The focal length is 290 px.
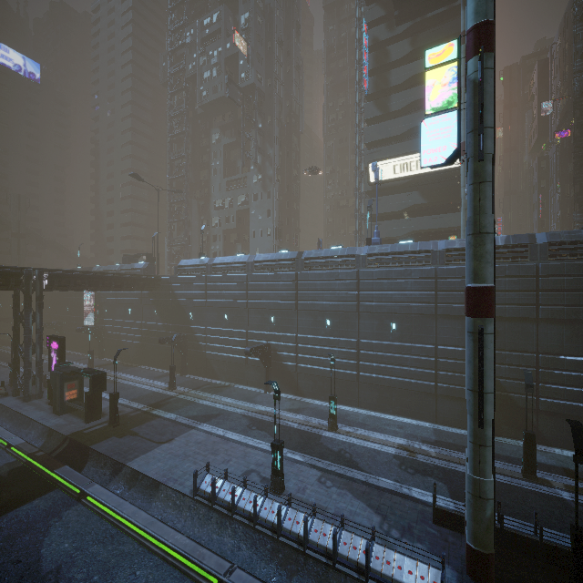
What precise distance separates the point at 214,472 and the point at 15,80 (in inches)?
4093

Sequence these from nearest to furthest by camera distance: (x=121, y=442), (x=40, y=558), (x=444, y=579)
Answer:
(x=444, y=579)
(x=40, y=558)
(x=121, y=442)

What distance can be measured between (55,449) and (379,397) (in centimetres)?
2393

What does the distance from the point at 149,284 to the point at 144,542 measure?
94.6 ft

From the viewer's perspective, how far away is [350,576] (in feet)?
33.8

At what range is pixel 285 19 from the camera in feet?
172

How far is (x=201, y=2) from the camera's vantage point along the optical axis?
2137 inches

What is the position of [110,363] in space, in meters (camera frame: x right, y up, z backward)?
(-25.12, -10.06, -40.50)

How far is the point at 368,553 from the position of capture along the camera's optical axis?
32.9 ft

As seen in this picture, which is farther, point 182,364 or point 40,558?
point 182,364

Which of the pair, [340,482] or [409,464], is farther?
[409,464]

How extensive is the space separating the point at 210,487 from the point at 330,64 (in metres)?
84.0

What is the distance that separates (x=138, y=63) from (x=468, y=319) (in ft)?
285

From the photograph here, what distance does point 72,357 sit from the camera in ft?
146

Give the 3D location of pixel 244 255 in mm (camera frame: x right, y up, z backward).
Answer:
(-5210, 3996, -32375)

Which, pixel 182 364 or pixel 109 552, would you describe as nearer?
pixel 109 552

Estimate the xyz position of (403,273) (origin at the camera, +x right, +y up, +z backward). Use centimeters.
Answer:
(889, 142, -2323)

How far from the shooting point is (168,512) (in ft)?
46.5

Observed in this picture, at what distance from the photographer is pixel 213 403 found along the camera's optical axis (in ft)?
86.4

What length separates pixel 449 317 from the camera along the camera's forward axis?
21.8m

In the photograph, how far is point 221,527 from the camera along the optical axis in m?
12.9

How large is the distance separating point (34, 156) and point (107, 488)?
92994 mm

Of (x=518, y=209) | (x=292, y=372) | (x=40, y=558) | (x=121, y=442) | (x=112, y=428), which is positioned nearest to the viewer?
(x=40, y=558)
